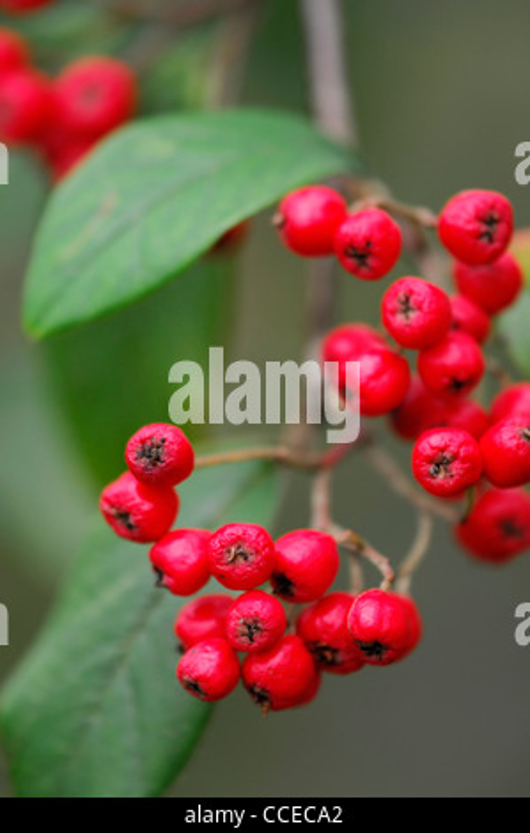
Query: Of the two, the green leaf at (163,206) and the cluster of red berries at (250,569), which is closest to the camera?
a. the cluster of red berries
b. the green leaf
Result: a
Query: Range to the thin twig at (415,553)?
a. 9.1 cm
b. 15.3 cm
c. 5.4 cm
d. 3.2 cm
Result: b
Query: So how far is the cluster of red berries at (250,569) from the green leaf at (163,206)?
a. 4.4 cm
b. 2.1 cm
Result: a
